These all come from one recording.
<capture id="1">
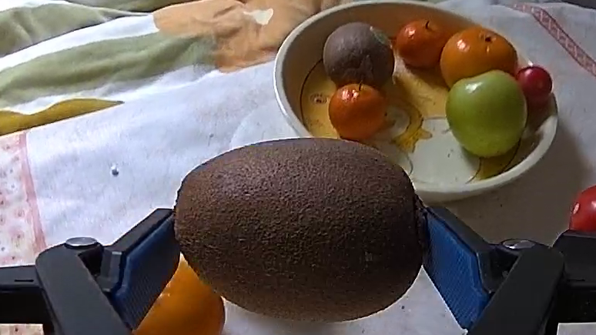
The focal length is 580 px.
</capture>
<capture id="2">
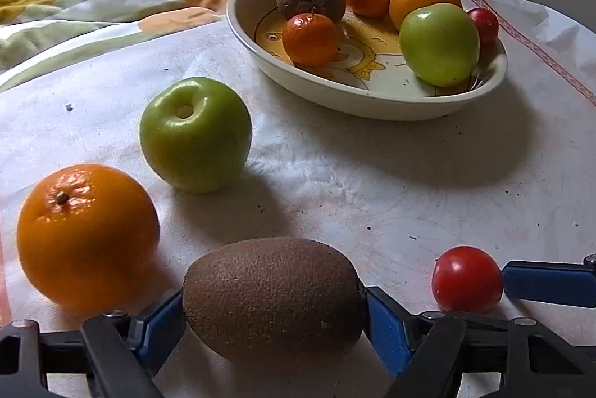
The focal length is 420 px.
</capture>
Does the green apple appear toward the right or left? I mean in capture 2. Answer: left
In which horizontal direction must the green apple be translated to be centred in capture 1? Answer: left
